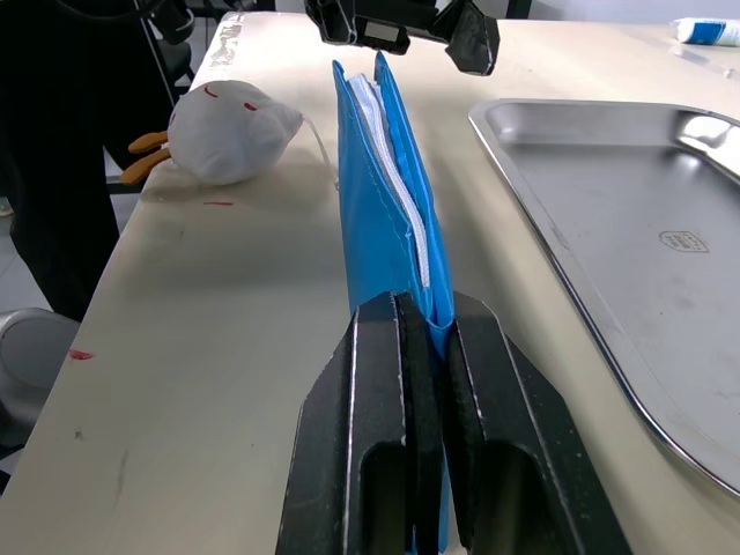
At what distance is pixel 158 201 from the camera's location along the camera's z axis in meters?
0.26

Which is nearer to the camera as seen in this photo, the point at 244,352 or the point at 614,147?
the point at 244,352

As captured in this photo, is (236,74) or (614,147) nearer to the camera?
(614,147)

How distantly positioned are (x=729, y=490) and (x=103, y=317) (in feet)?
0.75

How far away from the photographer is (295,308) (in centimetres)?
20.1

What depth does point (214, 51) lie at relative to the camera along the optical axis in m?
0.49

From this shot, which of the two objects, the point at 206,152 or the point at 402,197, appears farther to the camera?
the point at 206,152

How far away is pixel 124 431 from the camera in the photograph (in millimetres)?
152

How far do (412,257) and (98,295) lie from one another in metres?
0.17

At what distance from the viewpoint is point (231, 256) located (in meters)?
0.23

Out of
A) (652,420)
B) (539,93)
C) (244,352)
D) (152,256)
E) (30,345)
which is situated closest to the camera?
(652,420)

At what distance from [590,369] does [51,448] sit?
0.20 metres

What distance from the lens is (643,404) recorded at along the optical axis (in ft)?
0.46

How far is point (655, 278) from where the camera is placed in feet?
0.74

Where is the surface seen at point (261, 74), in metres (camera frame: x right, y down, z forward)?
(-0.103, -0.193, 0.438)

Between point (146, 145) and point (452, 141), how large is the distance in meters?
0.20

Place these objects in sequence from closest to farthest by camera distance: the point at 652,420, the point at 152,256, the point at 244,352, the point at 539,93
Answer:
the point at 652,420
the point at 244,352
the point at 152,256
the point at 539,93

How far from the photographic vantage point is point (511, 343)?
0.07 metres

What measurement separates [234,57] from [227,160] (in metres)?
0.30

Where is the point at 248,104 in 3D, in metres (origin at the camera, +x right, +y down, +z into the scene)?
(-0.066, -0.092, 0.247)

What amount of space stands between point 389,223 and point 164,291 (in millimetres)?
137

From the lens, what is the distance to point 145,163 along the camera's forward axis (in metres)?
0.25

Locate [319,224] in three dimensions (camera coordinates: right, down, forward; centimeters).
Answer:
(-2.7, -2.6, 25.1)
